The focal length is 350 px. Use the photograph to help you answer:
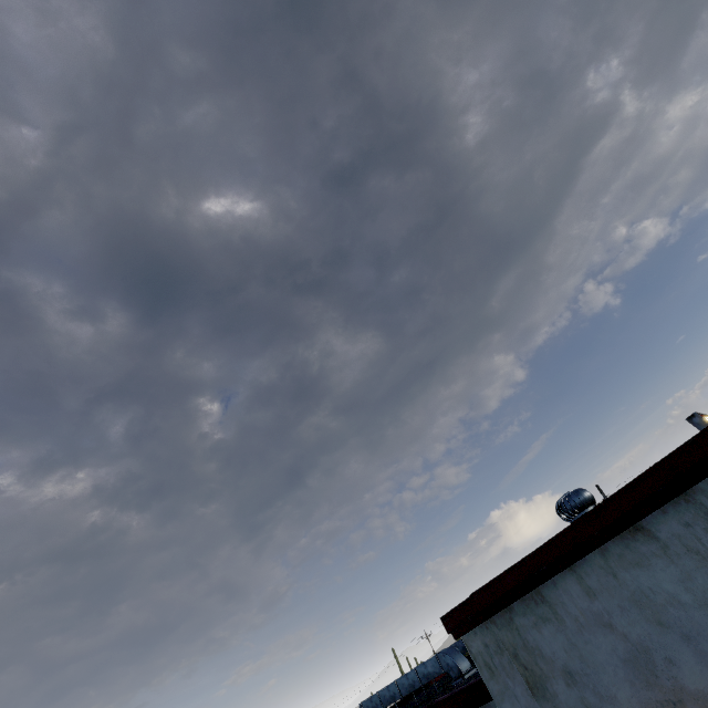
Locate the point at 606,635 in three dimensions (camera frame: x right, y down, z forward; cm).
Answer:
(227, 253, 318)

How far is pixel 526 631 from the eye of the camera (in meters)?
3.69

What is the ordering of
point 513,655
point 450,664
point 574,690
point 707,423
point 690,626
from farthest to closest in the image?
point 707,423 → point 450,664 → point 513,655 → point 574,690 → point 690,626

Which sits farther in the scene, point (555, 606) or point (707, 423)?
point (707, 423)

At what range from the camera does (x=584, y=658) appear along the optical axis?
3281mm

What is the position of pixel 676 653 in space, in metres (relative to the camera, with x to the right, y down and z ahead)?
(2.58, 2.39, 2.83)

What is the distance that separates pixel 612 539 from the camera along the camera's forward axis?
3.24 m

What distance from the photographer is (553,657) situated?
3469 millimetres

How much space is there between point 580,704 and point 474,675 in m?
6.78

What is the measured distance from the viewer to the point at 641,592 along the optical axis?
9.99ft

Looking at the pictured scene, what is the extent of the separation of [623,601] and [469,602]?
5.21 ft

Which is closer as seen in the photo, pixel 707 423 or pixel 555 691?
pixel 555 691

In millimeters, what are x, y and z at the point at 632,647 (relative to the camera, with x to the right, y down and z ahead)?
(2389, 2521, 3039)

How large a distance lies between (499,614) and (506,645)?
281mm

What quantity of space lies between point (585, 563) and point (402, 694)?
10.3 m

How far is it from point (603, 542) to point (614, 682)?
115 centimetres

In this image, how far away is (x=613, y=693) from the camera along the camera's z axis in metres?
3.09

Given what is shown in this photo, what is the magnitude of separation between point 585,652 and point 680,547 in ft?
4.43

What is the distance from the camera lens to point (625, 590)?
3.12 metres

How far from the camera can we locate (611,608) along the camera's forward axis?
3.18 meters

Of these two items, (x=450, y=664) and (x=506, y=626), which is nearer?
(x=506, y=626)

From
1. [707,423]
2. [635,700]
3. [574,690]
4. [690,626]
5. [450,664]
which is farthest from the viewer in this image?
[707,423]

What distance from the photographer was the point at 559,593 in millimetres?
3506
